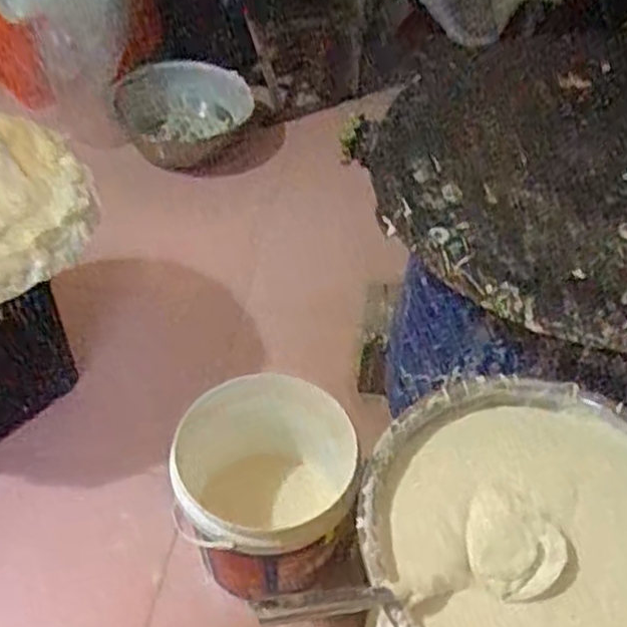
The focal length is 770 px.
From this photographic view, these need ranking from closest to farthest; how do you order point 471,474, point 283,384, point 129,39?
1. point 471,474
2. point 283,384
3. point 129,39

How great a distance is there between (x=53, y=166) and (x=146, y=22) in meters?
1.15

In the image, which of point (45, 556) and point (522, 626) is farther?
point (45, 556)

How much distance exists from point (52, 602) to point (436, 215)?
3.372 feet

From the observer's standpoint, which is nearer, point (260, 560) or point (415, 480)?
point (415, 480)

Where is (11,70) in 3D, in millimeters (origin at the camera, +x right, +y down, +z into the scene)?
(-953, -763, 2500)

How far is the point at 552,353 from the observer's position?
0.94 meters

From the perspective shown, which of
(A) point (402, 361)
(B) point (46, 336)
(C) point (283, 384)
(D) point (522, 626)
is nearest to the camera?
(D) point (522, 626)

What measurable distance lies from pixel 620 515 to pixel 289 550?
0.56 m

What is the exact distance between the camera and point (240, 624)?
1.37 m

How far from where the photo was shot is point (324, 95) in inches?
95.01

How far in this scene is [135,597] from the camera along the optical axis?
4.649 ft

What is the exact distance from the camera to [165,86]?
2280 mm

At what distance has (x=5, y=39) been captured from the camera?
234.8cm

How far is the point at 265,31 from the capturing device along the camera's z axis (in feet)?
7.25

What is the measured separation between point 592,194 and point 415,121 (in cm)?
25.7

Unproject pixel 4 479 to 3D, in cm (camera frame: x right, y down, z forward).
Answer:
(-63.2, 33.9, 156.5)

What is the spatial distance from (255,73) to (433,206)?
1524 millimetres

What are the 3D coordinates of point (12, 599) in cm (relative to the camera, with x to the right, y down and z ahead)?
(-56.5, 53.7, 142.1)

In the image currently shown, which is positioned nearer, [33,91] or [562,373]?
[562,373]

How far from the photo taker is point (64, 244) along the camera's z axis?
1.34 metres

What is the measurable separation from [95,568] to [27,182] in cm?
73.1

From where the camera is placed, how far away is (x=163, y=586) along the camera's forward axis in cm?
141.4
